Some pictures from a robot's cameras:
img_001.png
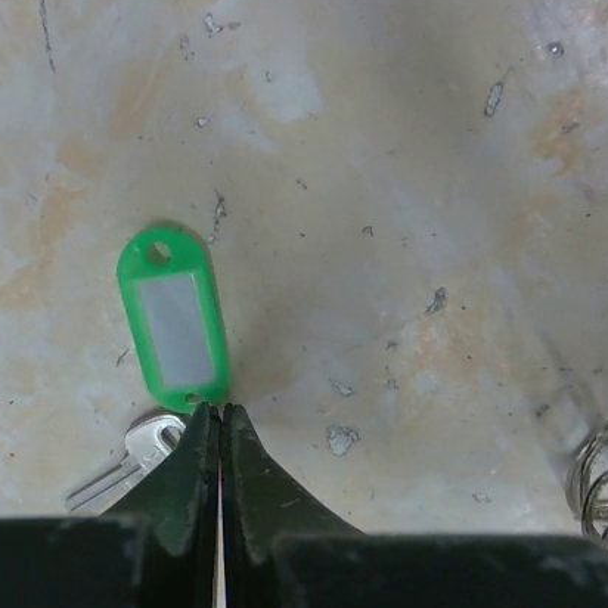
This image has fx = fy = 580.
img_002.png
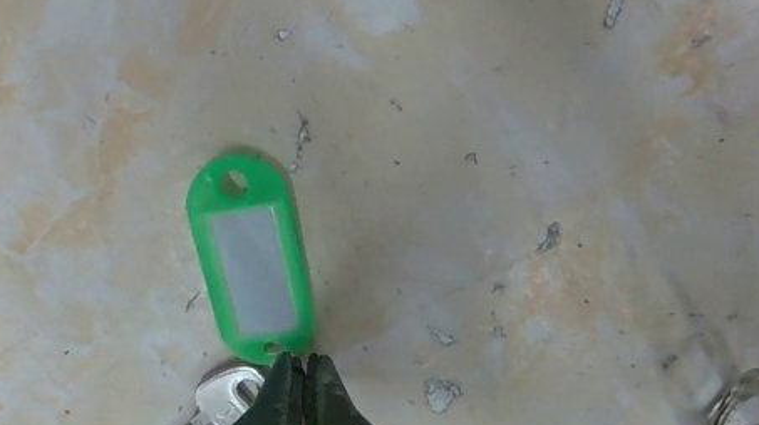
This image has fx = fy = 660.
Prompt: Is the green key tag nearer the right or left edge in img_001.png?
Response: Left

